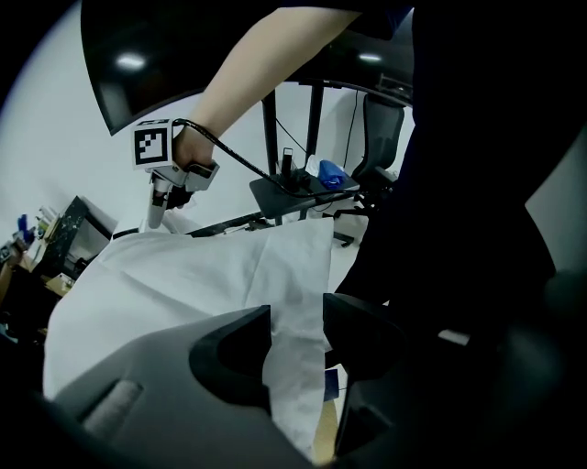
How far is pixel (x=215, y=234) from me, looking through this camera, in centimeters? Number only.
114.3

Which one's nearer, pixel (x=357, y=234) or pixel (x=188, y=179)?
pixel (x=188, y=179)

How much more distant than pixel (x=267, y=188) is pixel (x=326, y=134), in centimeters? Number only.
27.1

If I'm looking through this camera, how far away is pixel (x=175, y=218), in centimeters? Number only.
84.9

From where this photo was taken, how far away is pixel (x=234, y=212), in centimeters? Number only.
106.6

Measure the straight-line distance from pixel (x=267, y=188) to pixel (x=175, y=218). In centimeters, please. Number only.
84.5

